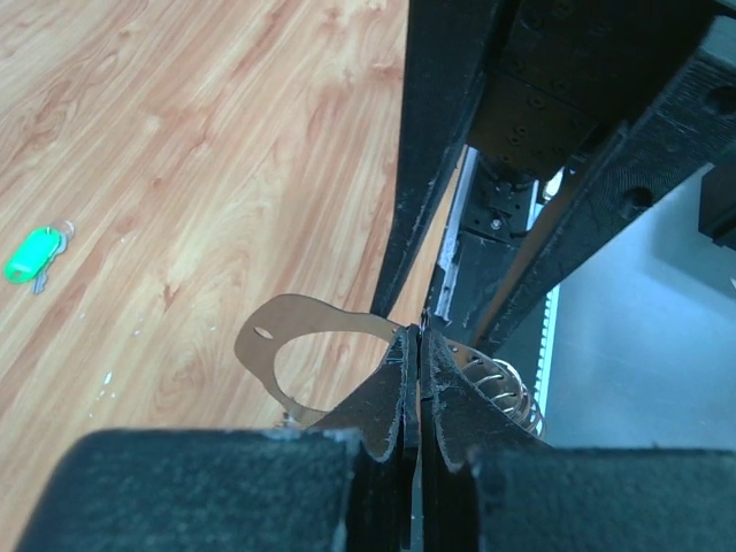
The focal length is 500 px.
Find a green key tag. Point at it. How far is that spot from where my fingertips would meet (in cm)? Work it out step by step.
Where the fingertips would meet: pixel (418, 339), depth ≈ 14.9 cm
Green key tag: pixel (32, 258), depth ≈ 37.2 cm
Ahead = object depth - fingertip depth = 37.2 - 14.9 = 22.3 cm
Right of the fingertips ≈ -29.4 cm
Down from the fingertips ≈ -3.5 cm
Straight-line distance = sqrt(ahead^2 + right^2 + down^2) = sqrt(22.3^2 + (-29.4)^2 + (-3.5)^2) = 37.1 cm
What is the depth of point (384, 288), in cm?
16.2
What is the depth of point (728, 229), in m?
0.597
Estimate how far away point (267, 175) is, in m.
0.472
